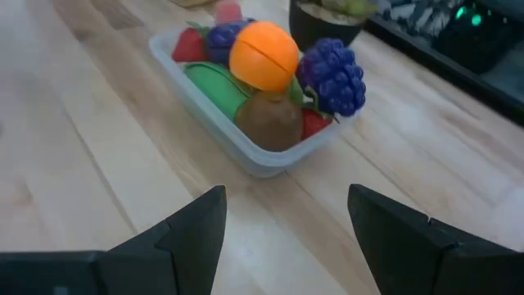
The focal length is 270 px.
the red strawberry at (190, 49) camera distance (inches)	9.3
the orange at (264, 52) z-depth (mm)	186
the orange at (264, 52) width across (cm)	4.9
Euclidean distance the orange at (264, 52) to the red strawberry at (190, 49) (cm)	8.6
